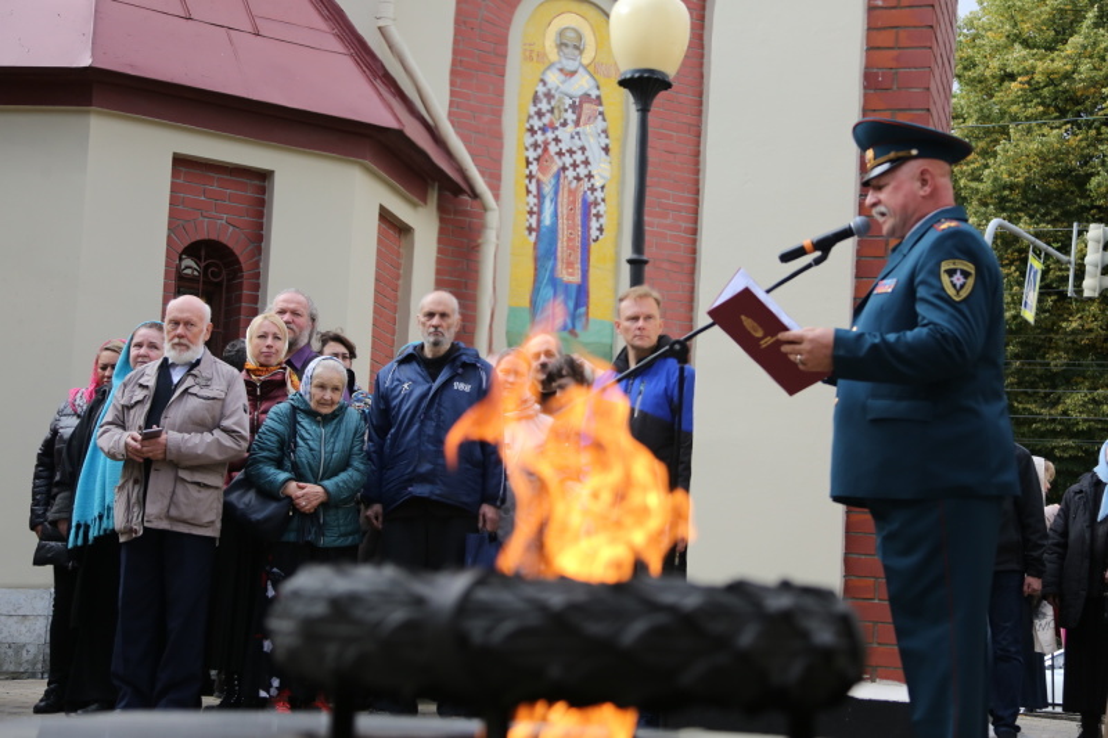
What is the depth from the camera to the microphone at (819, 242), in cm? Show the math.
Edge pixels: (780, 262), (870, 222)
Physical size parallel to the image plane: about 32.2 cm
Size in pixels = sqrt((870 - 780)^2 + (262 - 222)^2) = 98 px
Focal length: about 1450 px
Distance from the camera = focal length * physical size / size in pixels = 1450 * 32.2 / 98 = 476.4 cm
